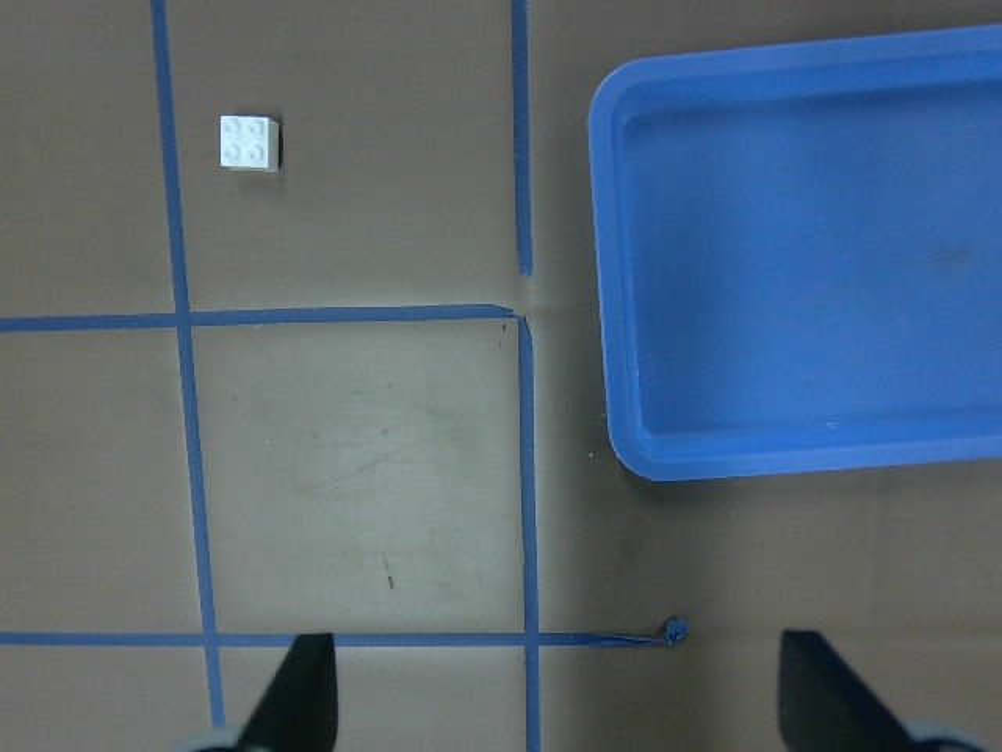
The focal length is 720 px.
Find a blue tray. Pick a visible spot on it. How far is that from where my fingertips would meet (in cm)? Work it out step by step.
Where the fingertips would meet: at (561, 638), depth ≈ 16.0 cm
Blue tray: at (799, 196), depth ≈ 47.5 cm
Ahead = object depth − fingertip depth = 47.5 − 16.0 = 31.5 cm
Right of the fingertips ≈ 17.9 cm
Down from the fingertips ≈ -17.5 cm
Total distance = √(ahead² + right² + down²) = √(31.5² + 17.9² + (-17.5)²) = 40.2 cm
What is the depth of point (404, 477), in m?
0.519
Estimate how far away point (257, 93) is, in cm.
48.7
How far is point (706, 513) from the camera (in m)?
0.511
